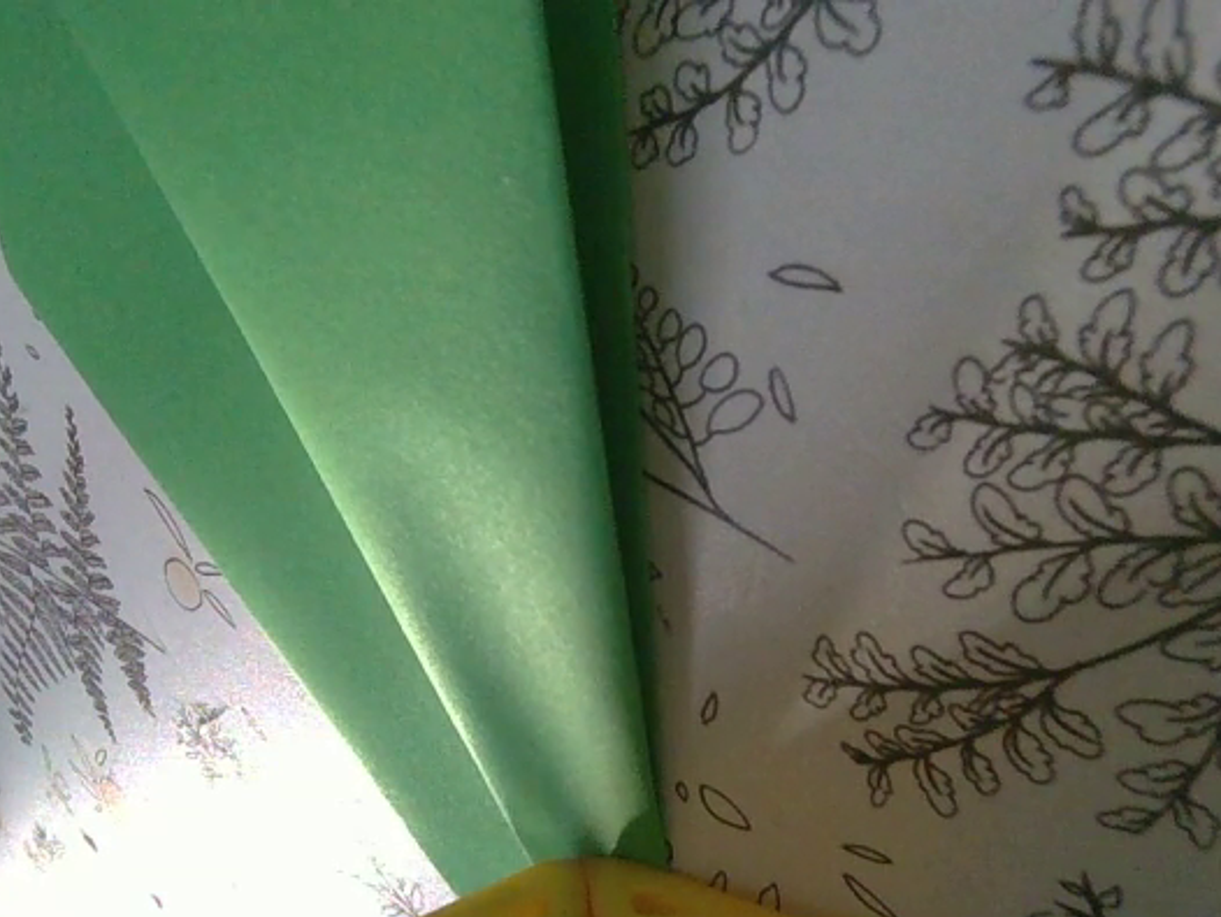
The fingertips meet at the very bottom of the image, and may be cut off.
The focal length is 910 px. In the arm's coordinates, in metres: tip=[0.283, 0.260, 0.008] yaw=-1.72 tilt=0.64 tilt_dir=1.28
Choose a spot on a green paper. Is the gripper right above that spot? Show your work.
Green paper: pixel (284, 219)
Spot straight below the gripper: (597, 898)
Offset right in the picture ≈ -0.025 m
Offset up in the picture ≈ 0.066 m
Picture right, in the arm's axes = (cos(yaw), sin(yaw)) = (cos(-1.72), sin(-1.72)) = (-0.149, -0.989)
Picture up, in the arm's axes = (-sin(yaw), cos(yaw)) = (0.989, -0.149)
Move = offset right × picture right + offset up × picture up = -0.025 × (-0.149, -0.989) + 0.066 × (0.989, -0.149) = (0.069, 0.015) m
Target = tip + move = (0.283, 0.260) + (0.069, 0.015) = (0.352, 0.275) m
Length of the move = √(0.069² + 0.015²) = 0.071 m
Lined up (within 0.02 m)? 0.071 ≥ 0.02, so no
